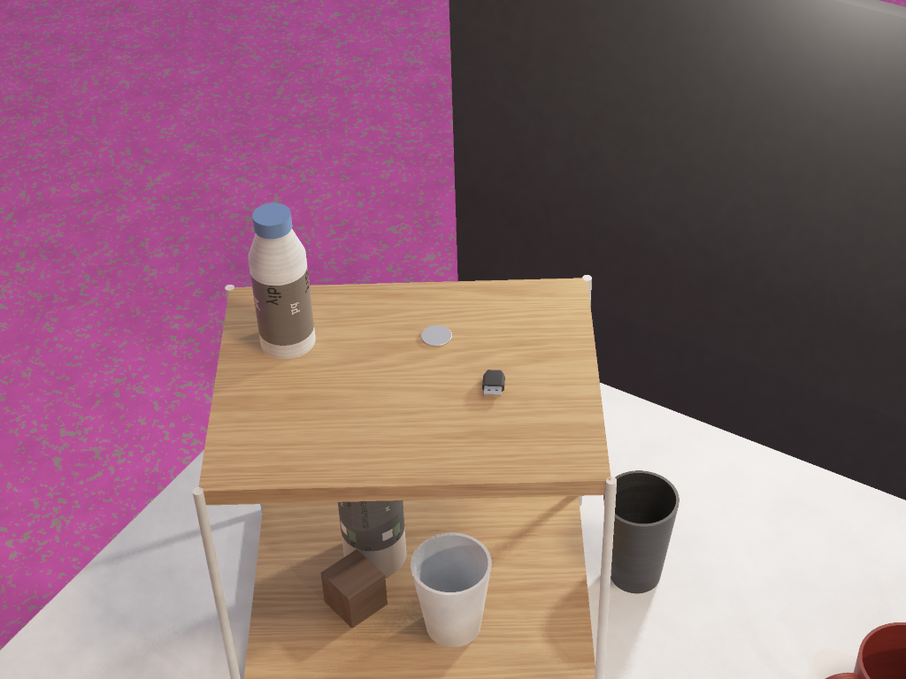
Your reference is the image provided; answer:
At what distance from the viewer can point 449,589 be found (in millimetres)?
1403

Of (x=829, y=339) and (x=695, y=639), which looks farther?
(x=829, y=339)

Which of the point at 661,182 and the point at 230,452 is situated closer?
the point at 230,452

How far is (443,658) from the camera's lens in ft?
4.503

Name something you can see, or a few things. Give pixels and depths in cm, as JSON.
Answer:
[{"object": "coin", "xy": [436, 336], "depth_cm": 128.1}, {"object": "plug", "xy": [493, 383], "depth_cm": 122.7}]

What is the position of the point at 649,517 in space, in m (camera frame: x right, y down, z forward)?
(0.186, 0.168, 1.441)

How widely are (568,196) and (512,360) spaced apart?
23.96 inches

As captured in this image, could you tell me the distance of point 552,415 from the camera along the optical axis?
1209 mm

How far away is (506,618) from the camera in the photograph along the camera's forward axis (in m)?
1.404

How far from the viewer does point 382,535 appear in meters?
1.405

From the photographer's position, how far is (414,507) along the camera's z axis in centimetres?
151.0

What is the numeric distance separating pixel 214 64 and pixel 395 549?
7.348ft

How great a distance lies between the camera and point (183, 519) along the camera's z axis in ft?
5.013

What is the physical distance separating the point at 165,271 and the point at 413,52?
35.50 inches

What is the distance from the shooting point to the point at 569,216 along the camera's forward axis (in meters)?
1.849

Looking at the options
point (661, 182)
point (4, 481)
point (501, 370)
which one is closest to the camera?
point (501, 370)

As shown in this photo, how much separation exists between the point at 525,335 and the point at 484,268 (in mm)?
709

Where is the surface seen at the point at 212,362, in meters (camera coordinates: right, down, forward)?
(-0.424, 0.041, 2.698)
